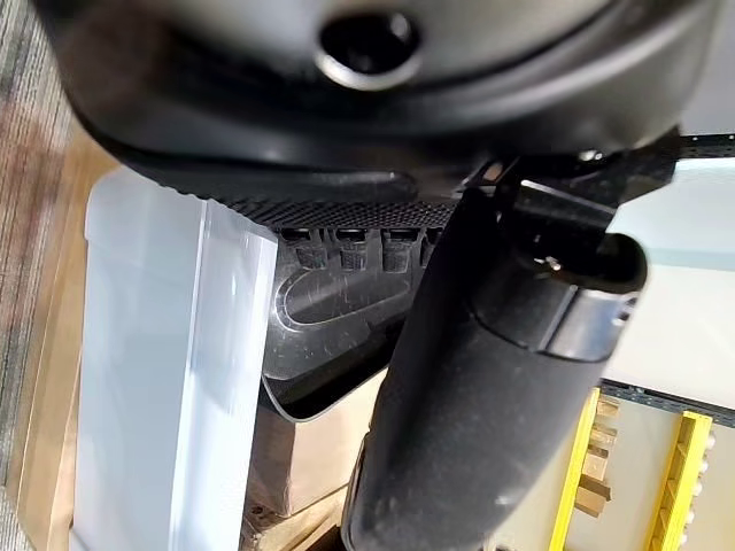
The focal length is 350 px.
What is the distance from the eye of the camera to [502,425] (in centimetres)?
7.1

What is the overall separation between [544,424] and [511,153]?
52 millimetres

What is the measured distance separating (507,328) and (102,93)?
72 millimetres

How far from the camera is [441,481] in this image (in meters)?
0.080

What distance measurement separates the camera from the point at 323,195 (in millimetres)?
70

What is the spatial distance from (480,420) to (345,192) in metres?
0.054

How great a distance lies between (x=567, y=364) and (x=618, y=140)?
38 millimetres

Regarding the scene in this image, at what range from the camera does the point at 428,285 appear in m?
0.072

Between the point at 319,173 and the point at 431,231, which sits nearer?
the point at 319,173

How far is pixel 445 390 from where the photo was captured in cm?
7.2

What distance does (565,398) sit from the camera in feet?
0.220

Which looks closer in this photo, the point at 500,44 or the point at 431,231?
the point at 500,44

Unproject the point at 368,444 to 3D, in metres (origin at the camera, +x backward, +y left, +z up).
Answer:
(-0.094, 0.004, -0.042)

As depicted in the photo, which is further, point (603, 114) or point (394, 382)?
point (394, 382)

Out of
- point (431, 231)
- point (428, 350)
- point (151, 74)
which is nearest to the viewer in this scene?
point (151, 74)

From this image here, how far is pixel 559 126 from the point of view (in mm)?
51

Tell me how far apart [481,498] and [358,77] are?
0.282 ft

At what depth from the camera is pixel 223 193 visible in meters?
0.072

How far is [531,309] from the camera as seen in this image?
60mm

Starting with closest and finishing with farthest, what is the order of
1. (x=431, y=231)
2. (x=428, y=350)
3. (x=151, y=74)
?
(x=151, y=74) → (x=428, y=350) → (x=431, y=231)

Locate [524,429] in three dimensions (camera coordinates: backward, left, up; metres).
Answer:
(-0.071, -0.029, -0.029)

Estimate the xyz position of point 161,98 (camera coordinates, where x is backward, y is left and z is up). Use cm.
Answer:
(-4.8, 3.1, 2.6)
